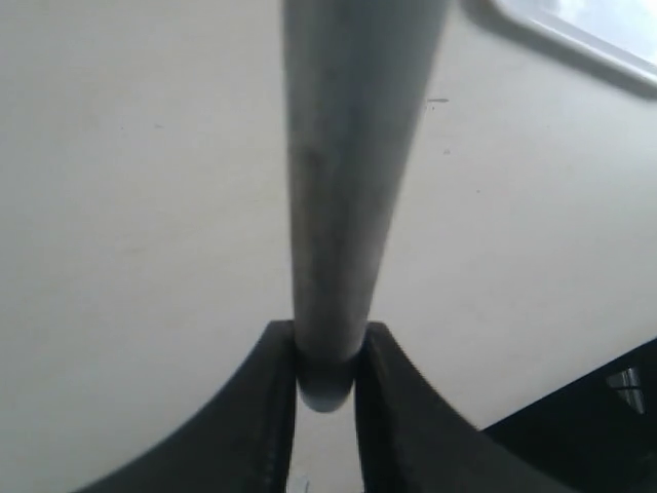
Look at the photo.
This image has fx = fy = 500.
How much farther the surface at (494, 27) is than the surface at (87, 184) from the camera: 59 mm.
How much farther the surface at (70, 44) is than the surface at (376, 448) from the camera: 166 mm.
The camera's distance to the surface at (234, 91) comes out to 275 mm.
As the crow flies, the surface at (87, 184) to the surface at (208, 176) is 60 mm.
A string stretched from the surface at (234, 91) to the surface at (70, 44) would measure 82 mm.
